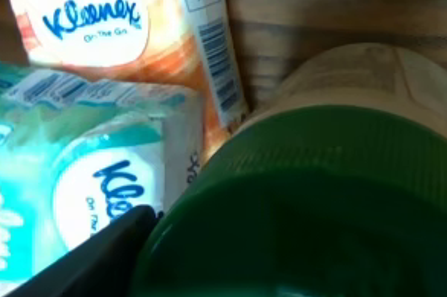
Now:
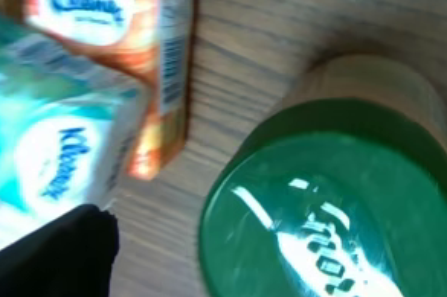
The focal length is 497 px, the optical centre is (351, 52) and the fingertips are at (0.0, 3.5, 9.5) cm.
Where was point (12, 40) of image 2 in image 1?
[11, 83]
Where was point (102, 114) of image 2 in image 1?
[146, 136]
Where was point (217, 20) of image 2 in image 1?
out of view
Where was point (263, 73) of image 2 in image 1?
[333, 39]
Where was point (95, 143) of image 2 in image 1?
[149, 178]
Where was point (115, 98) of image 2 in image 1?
[155, 110]
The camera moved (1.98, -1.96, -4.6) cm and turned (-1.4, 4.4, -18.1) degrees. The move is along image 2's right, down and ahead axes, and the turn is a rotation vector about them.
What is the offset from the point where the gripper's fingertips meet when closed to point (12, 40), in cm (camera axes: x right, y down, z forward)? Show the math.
Same point in image 1: (11, 83)
Lens distortion: small
Without the rotation = (11, 83) rotated by (1.4, -4.4, 18.1) degrees = (-39, -47)
Disparity in y = -47 - 40 = -87 px
Pixels from centre = -47 - 52 = -99 px
Depth = (focal length * move down - pixels from centre * move ahead) / disparity = (497 * (-1.96) - (-99) * (-4.6)) / (-87) = (-974.12 - 455.4) / (-87) = -1429.52 / (-87) = 16.4 cm
Right of the camera = (x - centre x) * depth / focal length = (12 - 351) * 16.4 / 497 = -11.2 cm
Down from the camera = (y - centre y) * depth / focal length = (40 - 52) * 16.4 / 497 = -0.4 cm
Offset = (right, down, depth) - fingertips = (-11.2, -0.4, 16.4) - (0.0, 3.5, 9.5) = (-11.2, -3.9, 6.9) cm
Between the fingers? no
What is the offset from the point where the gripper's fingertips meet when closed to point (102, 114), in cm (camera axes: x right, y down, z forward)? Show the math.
Same point in image 1: (146, 136)
Lens distortion: small
Without the rotation = (146, 136) rotated by (1.4, -4.4, 18.1) degrees = (86, 50)
Disparity in y = 50 - 114 = -64 px
Pixels from centre = 50 - 52 = -2 px
Depth = (focal length * move down - pixels from centre * move ahead) / disparity = (497 * (-1.96) - (-2) * (-4.6)) / (-64) = (-974.12 - 9.2) / (-64) = -983.32 / (-64) = 15.4 cm
Right of the camera = (x - centre x) * depth / focal length = (102 - 351) * 15.4 / 497 = -7.7 cm
Down from the camera = (y - centre y) * depth / focal length = (114 - 52) * 15.4 / 497 = 1.9 cm
Offset = (right, down, depth) - fingertips = (-7.7, 1.9, 15.4) - (0.0, 3.5, 9.5) = (-7.7, -1.6, 5.9) cm
Between the fingers? no
